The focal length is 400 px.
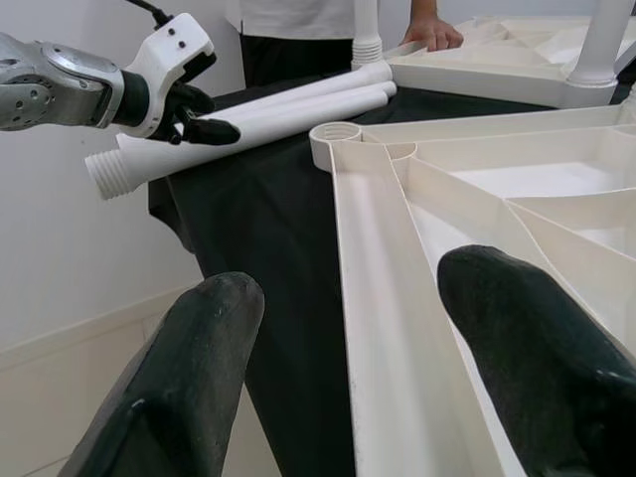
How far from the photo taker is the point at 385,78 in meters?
0.66

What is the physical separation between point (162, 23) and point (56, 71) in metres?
0.10

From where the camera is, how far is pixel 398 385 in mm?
194

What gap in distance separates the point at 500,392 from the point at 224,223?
1.112 feet

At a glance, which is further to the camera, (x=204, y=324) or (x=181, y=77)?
(x=181, y=77)

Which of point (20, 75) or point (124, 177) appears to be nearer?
point (20, 75)

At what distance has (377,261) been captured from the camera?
0.884ft

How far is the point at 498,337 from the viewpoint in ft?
0.25

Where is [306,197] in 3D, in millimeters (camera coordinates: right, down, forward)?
(-12, -39, 411)

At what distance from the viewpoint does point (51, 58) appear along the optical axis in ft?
0.94

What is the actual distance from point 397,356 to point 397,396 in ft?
0.08

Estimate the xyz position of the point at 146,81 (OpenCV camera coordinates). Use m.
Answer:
(-0.153, -0.137, 0.351)

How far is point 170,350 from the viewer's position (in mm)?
66

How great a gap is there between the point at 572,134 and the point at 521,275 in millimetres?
398

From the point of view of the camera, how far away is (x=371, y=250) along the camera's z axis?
0.918 ft

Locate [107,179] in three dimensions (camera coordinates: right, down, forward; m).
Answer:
(-0.235, -0.062, 0.439)

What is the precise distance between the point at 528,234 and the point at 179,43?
0.31m

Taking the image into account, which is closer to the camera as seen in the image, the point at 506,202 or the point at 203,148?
the point at 506,202

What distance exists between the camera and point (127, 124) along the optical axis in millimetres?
358

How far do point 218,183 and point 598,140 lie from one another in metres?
0.40

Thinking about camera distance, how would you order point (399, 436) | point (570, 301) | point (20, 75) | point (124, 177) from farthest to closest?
point (124, 177), point (20, 75), point (399, 436), point (570, 301)

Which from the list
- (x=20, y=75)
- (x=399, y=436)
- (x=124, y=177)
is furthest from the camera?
(x=124, y=177)

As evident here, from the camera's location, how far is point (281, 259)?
1.075 ft
